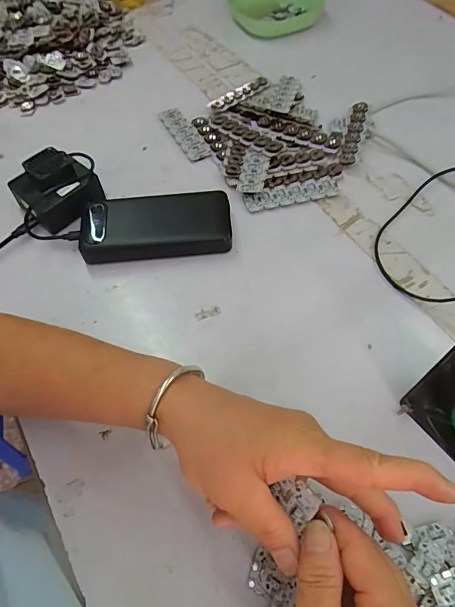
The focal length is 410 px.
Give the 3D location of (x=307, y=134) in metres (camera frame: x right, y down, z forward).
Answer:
(0.100, -0.212, 0.532)

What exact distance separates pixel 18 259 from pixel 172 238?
6.70 inches

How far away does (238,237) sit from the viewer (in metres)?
0.448

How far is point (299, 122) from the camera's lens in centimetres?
54.9

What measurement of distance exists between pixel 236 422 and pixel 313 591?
89 millimetres

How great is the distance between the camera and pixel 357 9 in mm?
744

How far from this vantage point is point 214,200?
0.445 metres

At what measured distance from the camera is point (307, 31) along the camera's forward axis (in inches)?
27.52

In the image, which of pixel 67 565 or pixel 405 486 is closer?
pixel 405 486

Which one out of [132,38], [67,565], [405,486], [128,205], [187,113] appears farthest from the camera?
[132,38]

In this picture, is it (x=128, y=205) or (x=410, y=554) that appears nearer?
(x=410, y=554)

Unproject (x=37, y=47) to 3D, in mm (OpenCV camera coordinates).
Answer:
(-281, -375, 629)

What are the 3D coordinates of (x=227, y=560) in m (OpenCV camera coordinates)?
(0.000, 0.185, 0.279)

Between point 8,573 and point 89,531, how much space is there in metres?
0.070

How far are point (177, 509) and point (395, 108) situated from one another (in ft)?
1.844

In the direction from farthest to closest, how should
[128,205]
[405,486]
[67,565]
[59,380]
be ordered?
[128,205] > [67,565] > [59,380] > [405,486]

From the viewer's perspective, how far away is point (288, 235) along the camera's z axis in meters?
0.443

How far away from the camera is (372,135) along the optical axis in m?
0.532

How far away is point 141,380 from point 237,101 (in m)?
0.464

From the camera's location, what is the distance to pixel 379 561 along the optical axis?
19.3cm

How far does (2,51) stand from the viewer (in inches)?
25.19

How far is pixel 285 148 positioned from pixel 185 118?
14.5cm

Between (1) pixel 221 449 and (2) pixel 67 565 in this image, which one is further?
(2) pixel 67 565
